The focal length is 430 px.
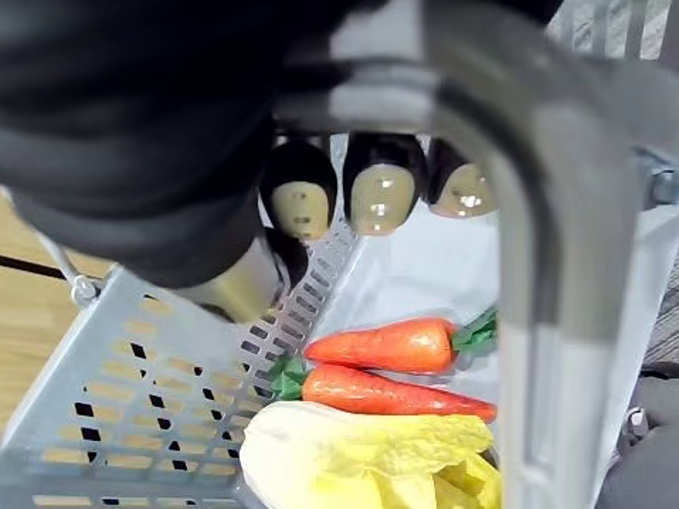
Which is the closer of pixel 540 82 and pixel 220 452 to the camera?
pixel 540 82

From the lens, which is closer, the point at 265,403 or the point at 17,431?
the point at 17,431

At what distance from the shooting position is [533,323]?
73 mm

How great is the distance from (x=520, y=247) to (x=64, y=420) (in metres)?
0.270

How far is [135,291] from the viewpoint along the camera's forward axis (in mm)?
249

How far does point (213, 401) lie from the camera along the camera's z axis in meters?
0.322

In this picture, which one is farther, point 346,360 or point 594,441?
point 346,360

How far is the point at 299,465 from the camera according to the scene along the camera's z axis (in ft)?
0.843

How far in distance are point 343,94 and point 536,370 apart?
0.183ft

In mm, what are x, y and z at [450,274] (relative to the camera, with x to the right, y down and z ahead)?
(87, 15, 352)

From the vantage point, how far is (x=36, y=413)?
0.225 metres

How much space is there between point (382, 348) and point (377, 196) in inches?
9.70

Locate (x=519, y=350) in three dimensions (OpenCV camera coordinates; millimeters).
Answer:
(30, 16, 77)

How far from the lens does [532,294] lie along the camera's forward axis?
7.0 centimetres

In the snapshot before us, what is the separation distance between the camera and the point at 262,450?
270 millimetres

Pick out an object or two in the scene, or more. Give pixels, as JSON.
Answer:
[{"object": "yellow leafy vegetable", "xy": [369, 478]}]

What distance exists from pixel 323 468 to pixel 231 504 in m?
0.113

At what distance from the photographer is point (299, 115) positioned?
0.218ft
